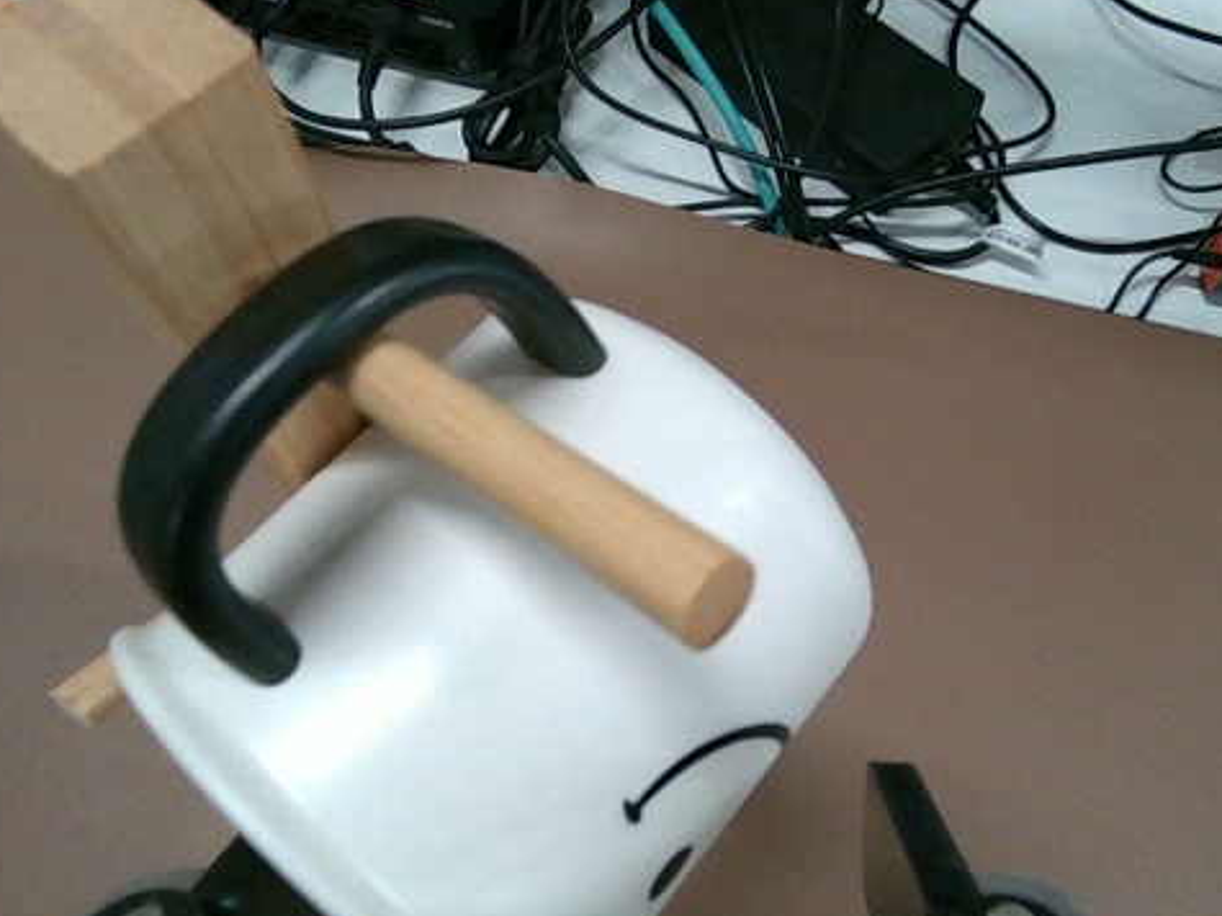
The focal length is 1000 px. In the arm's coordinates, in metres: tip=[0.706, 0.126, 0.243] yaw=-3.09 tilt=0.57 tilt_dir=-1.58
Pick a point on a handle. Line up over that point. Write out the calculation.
Handle: pixel (181, 467)
Going straight down, the gripper lands at: (606, 827)
Offset right in the picture ≈ -0.045 m
Offset up in the picture ≈ 0.028 m
Picture right, in the arm's axes = (cos(yaw), sin(yaw)) = (cos(-3.09), sin(-3.09)) = (-0.999, -0.052)
Picture up, in the arm's axes = (-sin(yaw), cos(yaw)) = (0.052, -0.999)
Move = offset right · picture right + offset up · picture up = -0.045 · (-0.999, -0.052) + 0.028 · (0.052, -0.999) = (0.046, -0.026) m
Goal = tip + move = (0.706, 0.126) + (0.046, -0.026) = (0.752, 0.100) m
Distance to move = √(0.046² + (-0.026)²) = 0.053 m
Already lined up (within 0.02 m)? 0.053 ≥ 0.02, so no
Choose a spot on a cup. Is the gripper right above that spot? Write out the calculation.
Cup: pixel (484, 778)
Going straight down, the gripper lands at: (606, 827)
Offset right in the picture ≈ -0.014 m
Offset up in the picture ≈ 0.001 m
Picture right, in the arm's axes = (cos(yaw), sin(yaw)) = (cos(-3.09), sin(-3.09)) = (-0.999, -0.052)
Picture up, in the arm's axes = (-sin(yaw), cos(yaw)) = (0.052, -0.999)
Move = offset right · picture right + offset up · picture up = -0.014 · (-0.999, -0.052) + 0.001 · (0.052, -0.999) = (0.014, 0.000) m
Goal = tip + move = (0.706, 0.126) + (0.014, 0.000) = (0.720, 0.126) m
Distance to move = √(0.014² + 0.000²) = 0.014 m
Lined up (within 0.02 m)? 0.014 < 0.02, so yes
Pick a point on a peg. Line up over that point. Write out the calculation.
Peg: pixel (562, 500)
Going straight down, the gripper lands at: (606, 827)
Offset right in the picture ≈ -0.002 m
Offset up in the picture ≈ 0.020 m
Picture right, in the arm's axes = (cos(yaw), sin(yaw)) = (cos(-3.09), sin(-3.09)) = (-0.999, -0.052)
Picture up, in the arm's axes = (-sin(yaw), cos(yaw)) = (0.052, -0.999)
Move = offset right · picture right + offset up · picture up = -0.002 · (-0.999, -0.052) + 0.020 · (0.052, -0.999) = (0.003, -0.020) m
Goal = tip + move = (0.706, 0.126) + (0.003, -0.020) = (0.709, 0.106) m
Distance to move = √(0.003² + (-0.020)²) = 0.02022 m
Already lined up (within 0.02 m)? 0.02022 ≥ 0.02, so no
